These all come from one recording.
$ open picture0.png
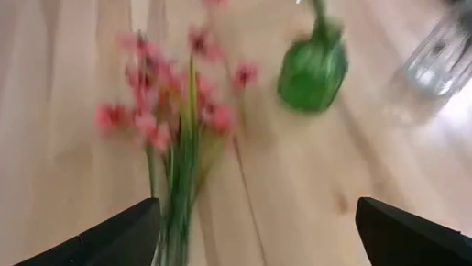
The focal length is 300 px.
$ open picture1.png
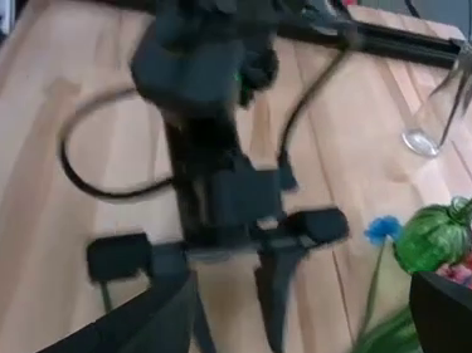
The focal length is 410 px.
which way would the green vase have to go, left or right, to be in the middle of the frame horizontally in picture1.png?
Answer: left
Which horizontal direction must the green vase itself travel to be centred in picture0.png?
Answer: left
